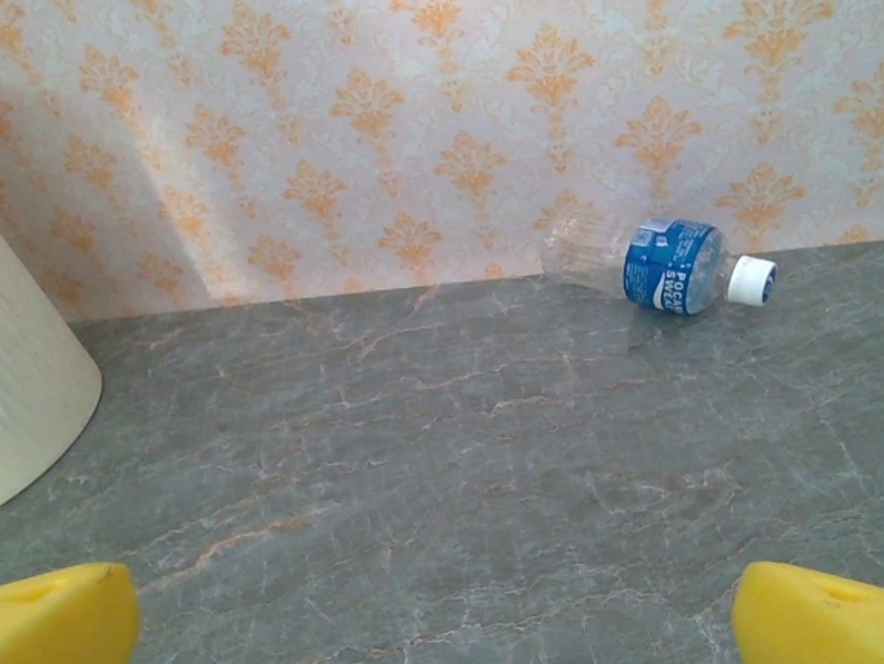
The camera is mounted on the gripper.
If the goal is to get the white cap seen at [753, 278] nearer the photo's vertical midline, should I tap its right or left side? right
Should a centred tool travel away from or towards the right side of the frame to grab the white cap seen at [753, 278]? towards
